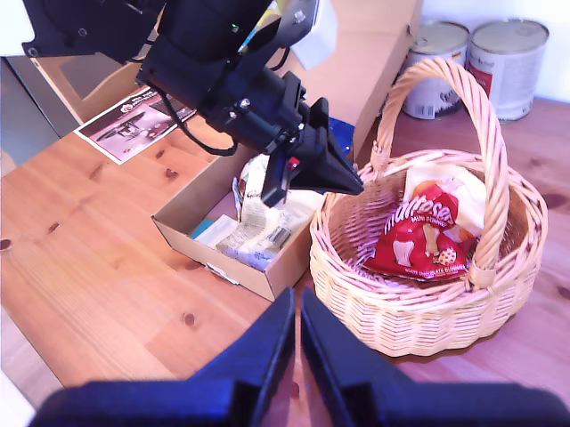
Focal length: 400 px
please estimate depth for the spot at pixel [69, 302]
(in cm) 54.9 centimeters
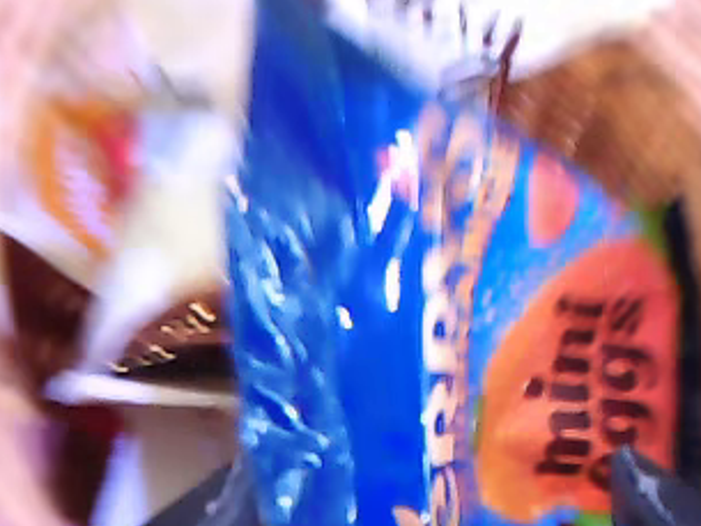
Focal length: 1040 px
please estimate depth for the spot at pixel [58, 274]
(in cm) 24.2 centimeters
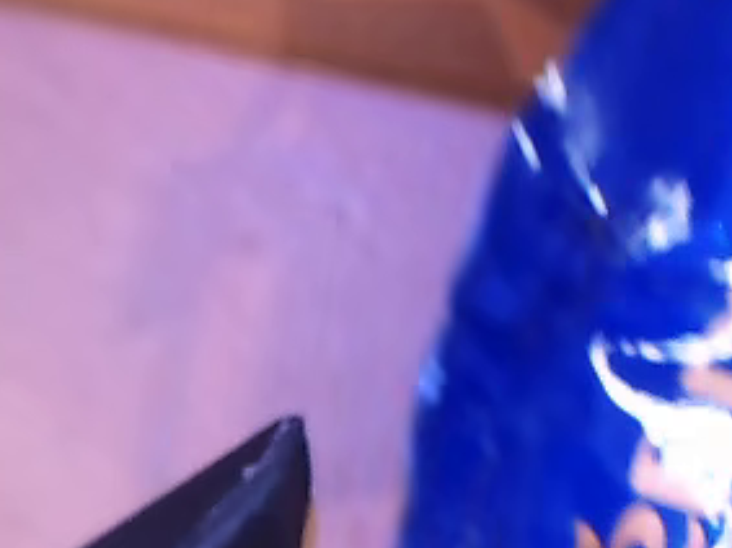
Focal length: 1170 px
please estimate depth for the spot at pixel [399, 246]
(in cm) 23.5 centimeters
